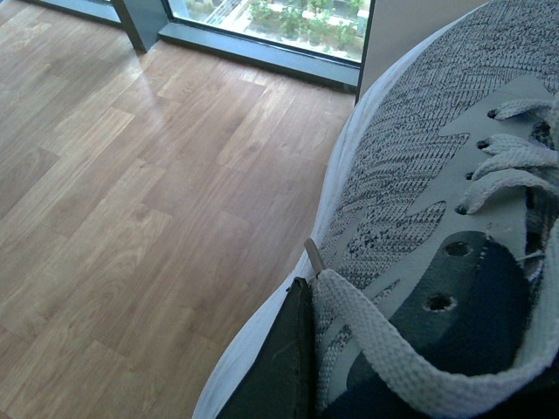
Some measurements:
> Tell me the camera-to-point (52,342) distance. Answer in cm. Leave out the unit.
74.8
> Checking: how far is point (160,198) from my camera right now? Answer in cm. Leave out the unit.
92.3
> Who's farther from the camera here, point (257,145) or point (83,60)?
point (83,60)
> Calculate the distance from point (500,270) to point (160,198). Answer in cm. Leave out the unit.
92.9
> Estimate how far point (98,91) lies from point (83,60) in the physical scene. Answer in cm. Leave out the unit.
20.5
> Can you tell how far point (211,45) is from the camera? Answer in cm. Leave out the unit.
122.1
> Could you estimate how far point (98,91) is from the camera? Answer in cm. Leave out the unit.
117.3
